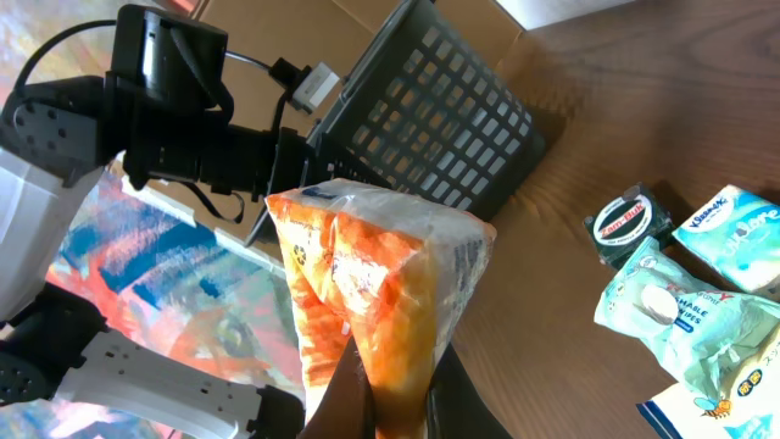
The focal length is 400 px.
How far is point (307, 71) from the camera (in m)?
0.34
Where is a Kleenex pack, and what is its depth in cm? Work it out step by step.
Position in the image: (729, 233)
Edges: (720, 273), (773, 205)
Span in pixels = sqrt((773 - 720)^2 + (273 - 205)^2) = 86 px
Actual span ≈ 5.4 cm
Depth = focal length * actual span / span in pixels = 400 * 5.4 / 86 = 25.1 cm
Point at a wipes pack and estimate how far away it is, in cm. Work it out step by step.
Position in the image: (708, 331)
Edges: (670, 372), (734, 293)
Span in pixels = sqrt((734 - 670)^2 + (372 - 293)^2) = 102 px
Actual span ≈ 6.3 cm
Depth = focal length * actual span / span in pixels = 400 * 6.3 / 102 = 24.7 cm
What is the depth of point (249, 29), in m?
0.88
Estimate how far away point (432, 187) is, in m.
0.54
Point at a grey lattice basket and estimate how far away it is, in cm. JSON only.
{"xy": [427, 116], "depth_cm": 50.0}
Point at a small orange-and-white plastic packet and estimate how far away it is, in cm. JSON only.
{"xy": [385, 251], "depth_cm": 7.1}
